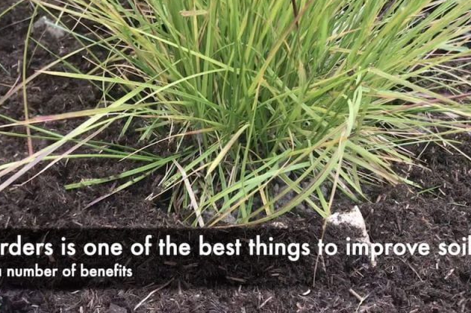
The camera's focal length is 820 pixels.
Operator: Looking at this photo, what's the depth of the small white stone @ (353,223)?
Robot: 84.5 cm
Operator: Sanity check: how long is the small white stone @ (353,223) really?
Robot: 6.5 cm
